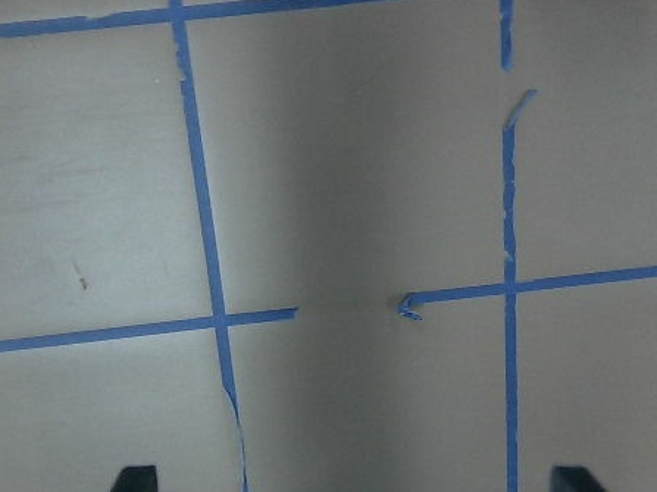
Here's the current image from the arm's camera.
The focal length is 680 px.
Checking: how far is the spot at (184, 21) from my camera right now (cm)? 48.5
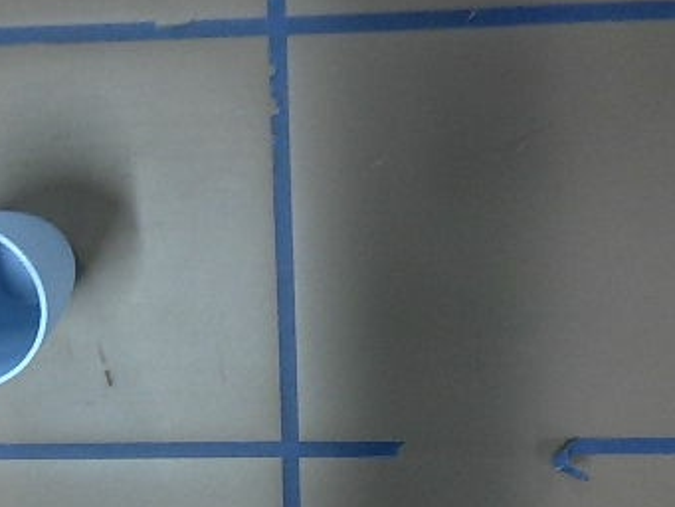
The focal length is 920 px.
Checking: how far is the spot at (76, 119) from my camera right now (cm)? 44.9
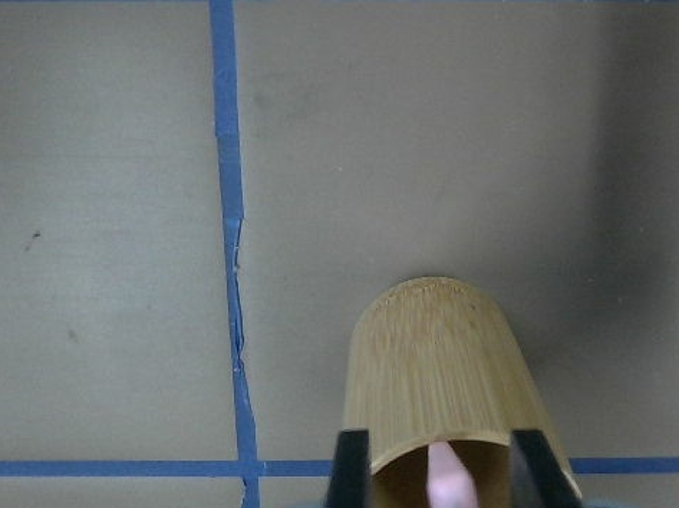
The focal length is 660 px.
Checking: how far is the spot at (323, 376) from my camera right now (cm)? 34.0
